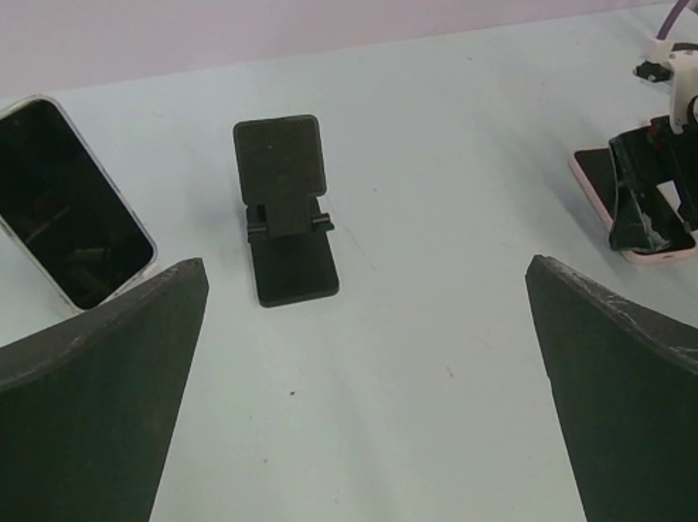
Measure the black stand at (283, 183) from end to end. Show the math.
Actual size ≈ 15.5 cm
Opposite edges: (274, 119), (300, 301)
Size in the image = sqrt((300 - 274)^2 + (301 - 119)^2) = 184 px
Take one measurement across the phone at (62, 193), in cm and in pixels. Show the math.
Actual size ≈ 7.4 cm
Opposite edges: (10, 235), (99, 164)
Size in the image = sqrt((99 - 10)^2 + (235 - 164)^2) = 114 px
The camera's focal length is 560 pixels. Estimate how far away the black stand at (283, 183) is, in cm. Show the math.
Depth = focal length * actual size / size in the image = 560 * 15.5 / 184 = 47.2 cm
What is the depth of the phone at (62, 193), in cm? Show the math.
Depth = focal length * actual size / size in the image = 560 * 7.4 / 114 = 36.4 cm
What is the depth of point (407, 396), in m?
0.422
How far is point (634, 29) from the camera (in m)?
0.821
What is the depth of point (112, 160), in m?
0.576
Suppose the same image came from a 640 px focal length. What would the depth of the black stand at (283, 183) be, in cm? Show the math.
Depth = focal length * actual size / size in the image = 640 * 15.5 / 184 = 53.9 cm
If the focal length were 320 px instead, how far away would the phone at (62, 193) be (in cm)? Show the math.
Depth = focal length * actual size / size in the image = 320 * 7.4 / 114 = 20.8 cm
